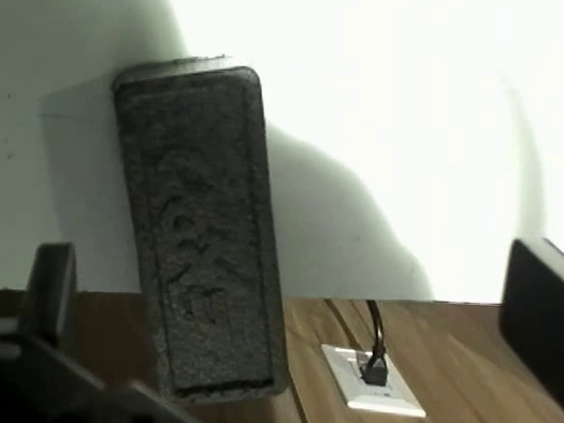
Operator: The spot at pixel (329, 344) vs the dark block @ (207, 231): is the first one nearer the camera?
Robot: no
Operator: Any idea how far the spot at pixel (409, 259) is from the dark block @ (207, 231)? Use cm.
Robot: 8.5 centimeters
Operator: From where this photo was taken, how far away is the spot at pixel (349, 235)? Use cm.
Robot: 31.1 centimeters
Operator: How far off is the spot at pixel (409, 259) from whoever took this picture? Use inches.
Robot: 12.5 inches
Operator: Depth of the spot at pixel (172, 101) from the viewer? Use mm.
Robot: 260 millimeters
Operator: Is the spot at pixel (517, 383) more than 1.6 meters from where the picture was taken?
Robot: no
